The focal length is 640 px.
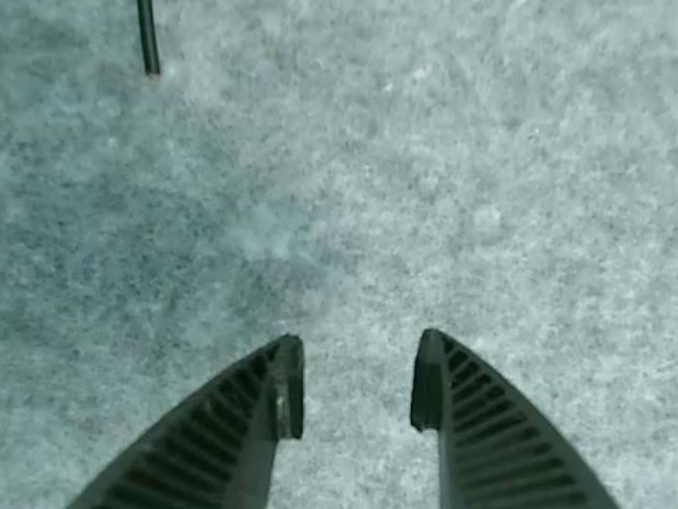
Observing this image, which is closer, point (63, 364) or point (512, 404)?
point (512, 404)

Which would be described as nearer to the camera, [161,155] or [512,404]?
[512,404]

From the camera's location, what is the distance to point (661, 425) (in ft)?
0.525

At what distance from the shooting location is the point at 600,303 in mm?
160

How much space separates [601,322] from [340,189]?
7.3cm

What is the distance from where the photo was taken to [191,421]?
0.101 metres

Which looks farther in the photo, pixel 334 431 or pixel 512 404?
pixel 334 431

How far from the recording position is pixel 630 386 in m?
0.160

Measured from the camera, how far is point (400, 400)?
0.517 ft

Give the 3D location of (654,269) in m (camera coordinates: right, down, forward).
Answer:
(0.080, 0.004, 0.160)

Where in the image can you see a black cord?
[151, 70]

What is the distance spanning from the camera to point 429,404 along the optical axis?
0.374ft

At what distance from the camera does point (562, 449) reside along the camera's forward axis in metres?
0.093

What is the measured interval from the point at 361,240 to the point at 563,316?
0.054 meters

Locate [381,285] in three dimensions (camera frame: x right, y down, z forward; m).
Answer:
(0.011, 0.008, 0.158)

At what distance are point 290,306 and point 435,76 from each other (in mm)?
69

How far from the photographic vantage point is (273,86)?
15.9 centimetres

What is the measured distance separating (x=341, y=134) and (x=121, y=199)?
5.6cm
